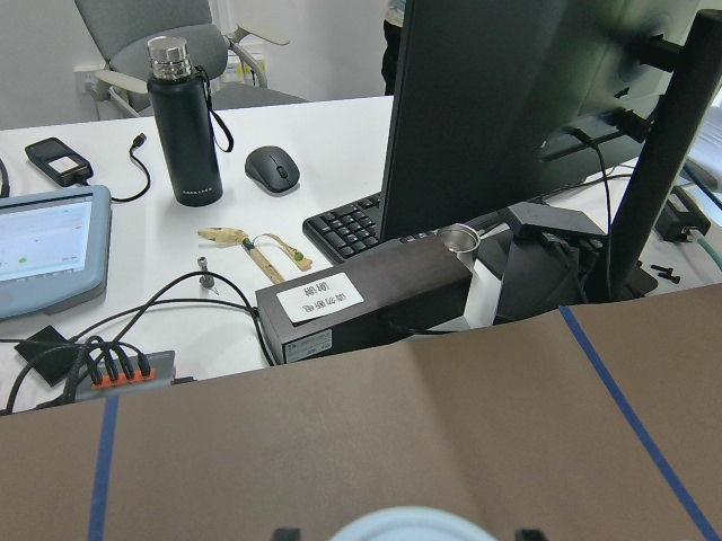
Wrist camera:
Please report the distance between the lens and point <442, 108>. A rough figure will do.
42 cm

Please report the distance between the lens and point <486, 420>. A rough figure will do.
41 cm

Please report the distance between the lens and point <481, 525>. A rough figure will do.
35 cm

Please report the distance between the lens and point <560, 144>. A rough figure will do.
53 cm

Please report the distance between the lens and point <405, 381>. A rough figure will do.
43 cm

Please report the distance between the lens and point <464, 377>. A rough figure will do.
44 cm

